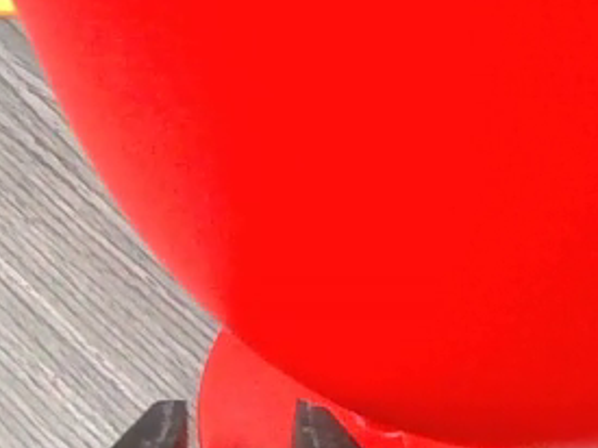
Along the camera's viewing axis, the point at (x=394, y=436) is 16.4 centimeters out.
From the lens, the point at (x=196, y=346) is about 17.5 centimeters away.
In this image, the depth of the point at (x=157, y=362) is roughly 17.3 centimeters.
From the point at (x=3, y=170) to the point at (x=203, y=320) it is 6.0 centimeters.
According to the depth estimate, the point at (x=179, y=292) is 18.2 centimeters from the camera.
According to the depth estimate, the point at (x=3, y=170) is 19.5 centimeters from the camera.
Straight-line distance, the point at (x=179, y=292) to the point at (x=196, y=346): 1.3 centimeters.
